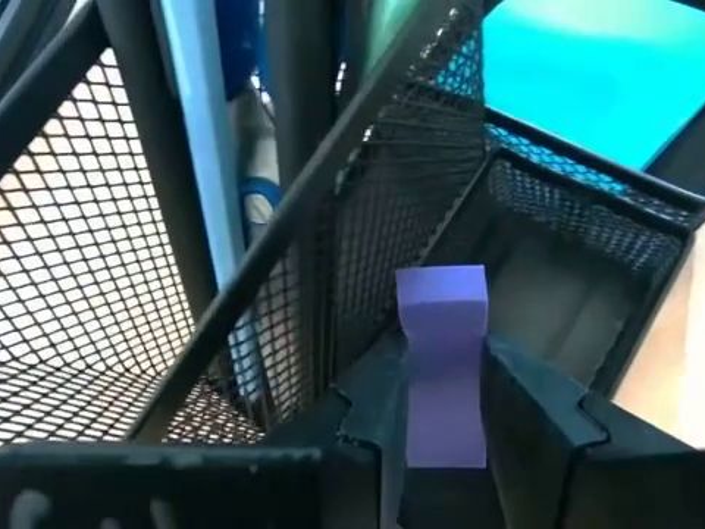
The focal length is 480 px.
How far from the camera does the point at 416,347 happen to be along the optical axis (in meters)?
0.102

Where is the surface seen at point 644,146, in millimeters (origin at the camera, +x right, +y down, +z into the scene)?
(92, -37, 141)

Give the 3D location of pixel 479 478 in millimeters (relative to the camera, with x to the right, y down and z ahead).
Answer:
(35, 59, 127)

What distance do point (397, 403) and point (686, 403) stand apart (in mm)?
103

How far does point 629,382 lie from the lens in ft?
0.423

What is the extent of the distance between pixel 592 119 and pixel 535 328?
0.072 metres

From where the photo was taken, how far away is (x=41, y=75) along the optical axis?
0.079m

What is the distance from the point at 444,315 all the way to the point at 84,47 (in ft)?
0.258

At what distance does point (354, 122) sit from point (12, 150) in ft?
0.187

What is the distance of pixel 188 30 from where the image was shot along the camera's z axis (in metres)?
0.074

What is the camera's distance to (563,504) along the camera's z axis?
57 mm

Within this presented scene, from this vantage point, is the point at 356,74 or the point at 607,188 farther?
the point at 607,188

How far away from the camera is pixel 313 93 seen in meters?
0.071

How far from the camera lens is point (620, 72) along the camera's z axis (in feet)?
0.499

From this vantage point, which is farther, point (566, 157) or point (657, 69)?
point (657, 69)

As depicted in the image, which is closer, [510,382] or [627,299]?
[510,382]

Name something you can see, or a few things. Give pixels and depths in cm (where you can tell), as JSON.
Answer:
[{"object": "black mesh organizer", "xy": [573, 221]}, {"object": "short purple marker", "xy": [441, 338], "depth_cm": 10.0}]

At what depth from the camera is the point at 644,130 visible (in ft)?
0.469
